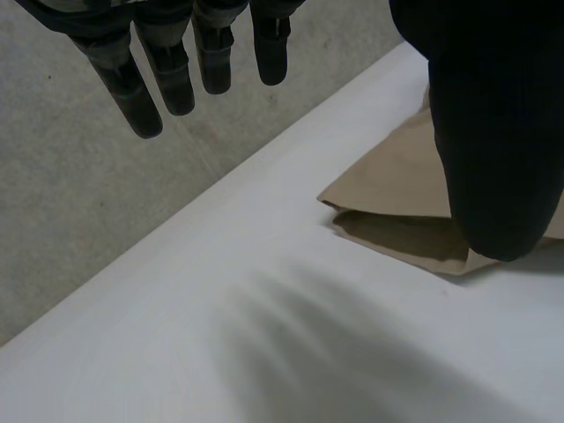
**Question:** Looking at this photo, what's the depth of the spot at pixel 71,135?
**Answer:** Approx. 614 mm.

**Question:** Taking the spot at pixel 285,279 as the reference, how far behind it is the spot at pixel 314,23 in depth?
**Answer:** Approx. 492 mm.

**Question:** Seen from the camera, which is farther off, the spot at pixel 267,255 or the spot at pixel 357,335?
**Answer:** The spot at pixel 267,255.

